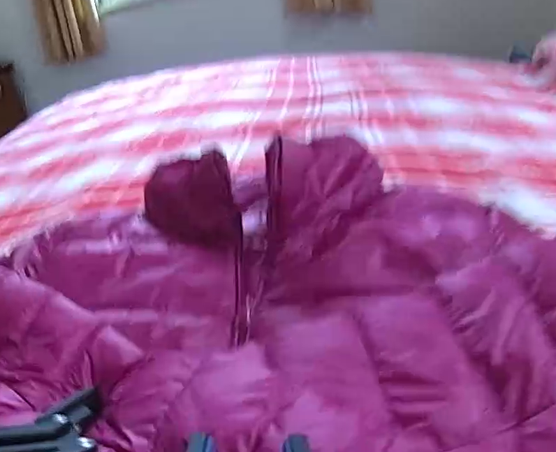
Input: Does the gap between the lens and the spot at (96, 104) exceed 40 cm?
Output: yes
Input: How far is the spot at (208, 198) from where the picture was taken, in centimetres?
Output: 29.5
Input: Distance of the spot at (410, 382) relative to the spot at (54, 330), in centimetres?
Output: 19.4
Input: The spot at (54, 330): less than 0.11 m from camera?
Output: no
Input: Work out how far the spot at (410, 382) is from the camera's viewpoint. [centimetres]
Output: 17.1
